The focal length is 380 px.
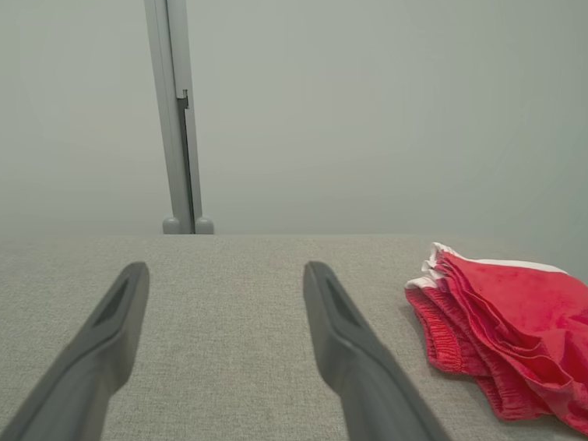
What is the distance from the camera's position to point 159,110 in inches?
27.82

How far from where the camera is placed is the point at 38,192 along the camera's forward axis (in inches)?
29.60

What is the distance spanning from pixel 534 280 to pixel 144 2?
2.207 ft

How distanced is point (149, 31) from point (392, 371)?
2.385 feet

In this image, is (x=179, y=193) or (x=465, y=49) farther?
(x=179, y=193)

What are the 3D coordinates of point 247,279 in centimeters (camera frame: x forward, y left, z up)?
(39.3, 4.9, -6.1)

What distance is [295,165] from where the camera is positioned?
0.775 meters

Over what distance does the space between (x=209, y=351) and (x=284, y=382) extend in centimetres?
6.4

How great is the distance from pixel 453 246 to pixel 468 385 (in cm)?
23.1

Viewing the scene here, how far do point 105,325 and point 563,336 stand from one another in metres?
0.292

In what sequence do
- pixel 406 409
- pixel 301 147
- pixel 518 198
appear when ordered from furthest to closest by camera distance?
pixel 518 198, pixel 301 147, pixel 406 409

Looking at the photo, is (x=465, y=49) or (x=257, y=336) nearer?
(x=257, y=336)

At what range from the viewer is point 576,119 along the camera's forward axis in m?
0.780

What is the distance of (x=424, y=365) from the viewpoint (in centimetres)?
30.9

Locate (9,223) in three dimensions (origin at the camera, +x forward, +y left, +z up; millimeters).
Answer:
(777, 650, -4)

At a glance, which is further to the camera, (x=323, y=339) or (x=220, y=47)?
(x=220, y=47)

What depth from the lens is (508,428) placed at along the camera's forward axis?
0.268m

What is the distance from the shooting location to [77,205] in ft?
2.541

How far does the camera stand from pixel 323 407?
264mm

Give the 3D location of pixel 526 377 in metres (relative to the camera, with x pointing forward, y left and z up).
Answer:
(0.245, -0.134, -0.092)

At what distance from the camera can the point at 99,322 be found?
0.077m

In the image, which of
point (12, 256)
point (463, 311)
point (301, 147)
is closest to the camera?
point (463, 311)

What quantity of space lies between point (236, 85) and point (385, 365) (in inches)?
27.13
